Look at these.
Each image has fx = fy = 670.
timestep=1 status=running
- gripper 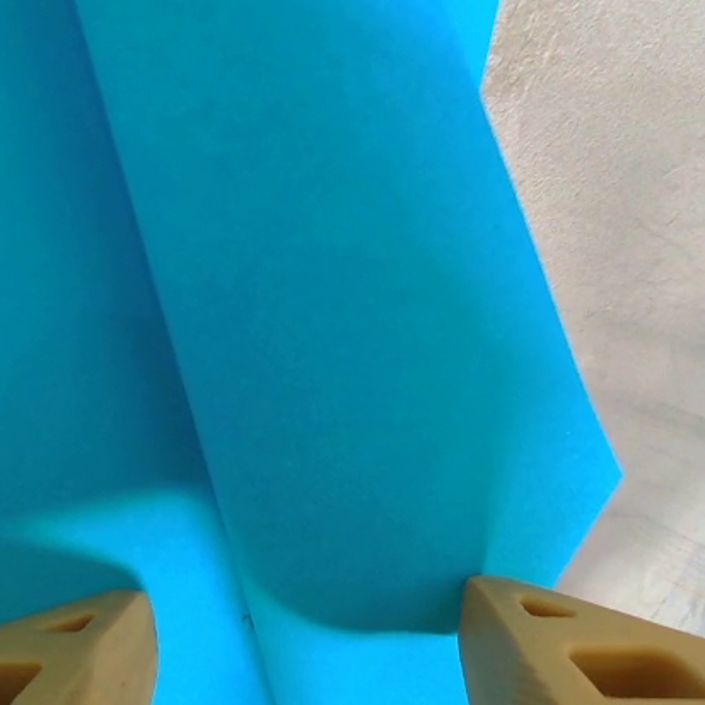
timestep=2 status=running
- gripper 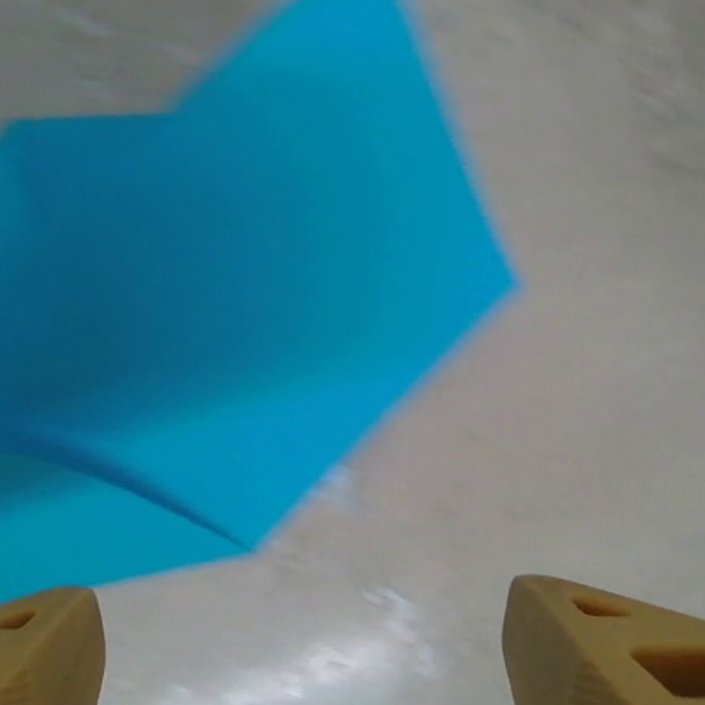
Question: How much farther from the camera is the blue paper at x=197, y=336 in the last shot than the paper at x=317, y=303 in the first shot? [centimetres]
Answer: 8.8 cm

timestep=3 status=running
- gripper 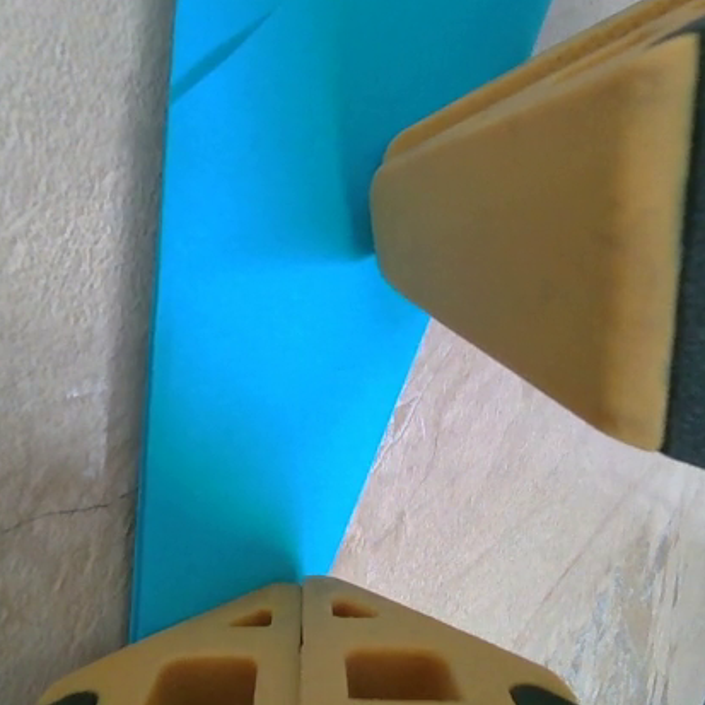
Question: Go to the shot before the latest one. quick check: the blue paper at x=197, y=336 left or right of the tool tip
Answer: left

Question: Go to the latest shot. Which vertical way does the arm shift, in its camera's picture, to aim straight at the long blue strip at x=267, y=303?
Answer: up

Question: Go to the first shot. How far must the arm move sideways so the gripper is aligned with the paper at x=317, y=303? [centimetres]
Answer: 0.2 cm right

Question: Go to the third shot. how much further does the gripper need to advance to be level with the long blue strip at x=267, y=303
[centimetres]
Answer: 0.7 cm

